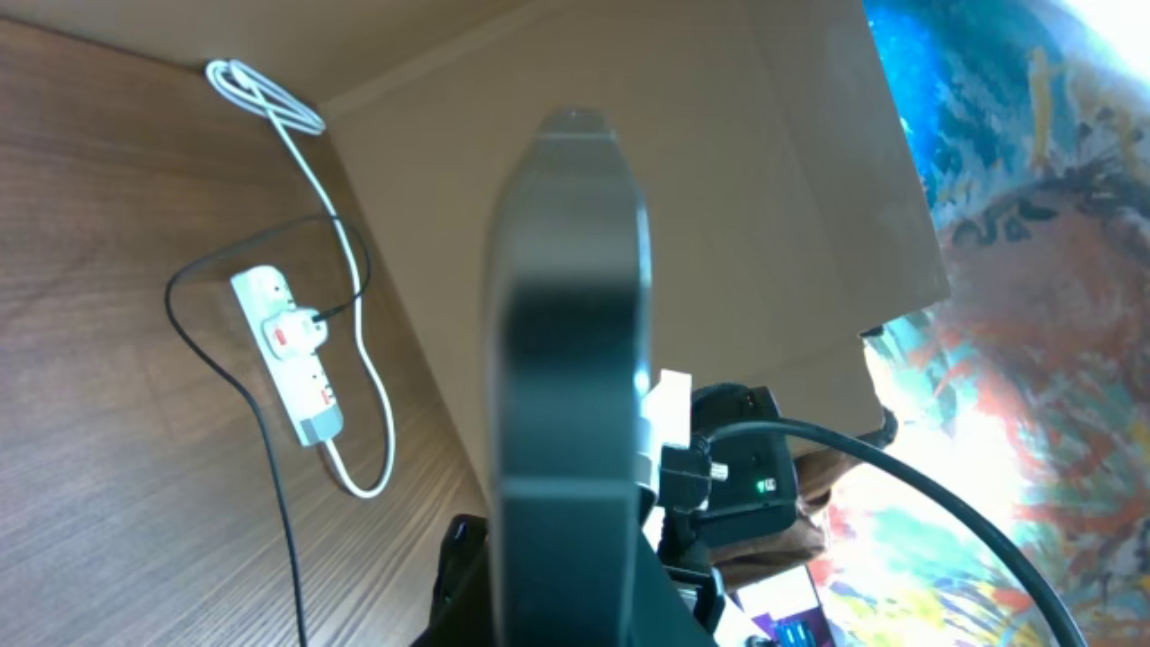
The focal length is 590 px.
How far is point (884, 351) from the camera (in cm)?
215.5
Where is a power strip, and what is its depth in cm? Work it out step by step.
Pixel: (261, 288)
Endpoints: (252, 267), (325, 439)
Span in pixels = √((325 − 252)² + (439 − 267)²) = 187 px
True span ≈ 20.1 cm
Distance from the camera = focal length × true span ÷ span in pixels = 590 × 20.1 ÷ 187 = 63.4 cm
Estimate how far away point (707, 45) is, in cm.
79.8
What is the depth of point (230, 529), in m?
0.518
